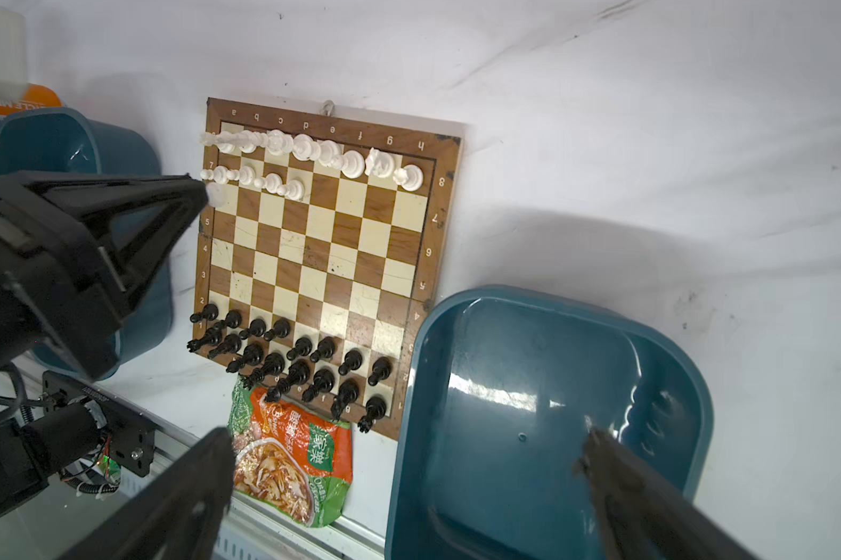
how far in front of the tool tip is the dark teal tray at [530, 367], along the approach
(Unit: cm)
approx. 14.1 cm
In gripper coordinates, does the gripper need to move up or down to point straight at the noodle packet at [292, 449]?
down
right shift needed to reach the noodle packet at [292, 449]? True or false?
false
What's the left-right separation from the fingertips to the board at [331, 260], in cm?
left 6.1 cm
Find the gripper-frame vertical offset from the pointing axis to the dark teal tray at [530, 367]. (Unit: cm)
down 11.3 cm
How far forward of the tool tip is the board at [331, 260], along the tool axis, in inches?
approx. 8.1 in
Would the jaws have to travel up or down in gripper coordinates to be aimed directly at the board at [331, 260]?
down
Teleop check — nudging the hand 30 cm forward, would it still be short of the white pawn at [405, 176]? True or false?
false
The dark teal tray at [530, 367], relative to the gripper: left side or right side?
right
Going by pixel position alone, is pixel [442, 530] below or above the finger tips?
below
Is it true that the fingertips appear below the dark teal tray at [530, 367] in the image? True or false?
true
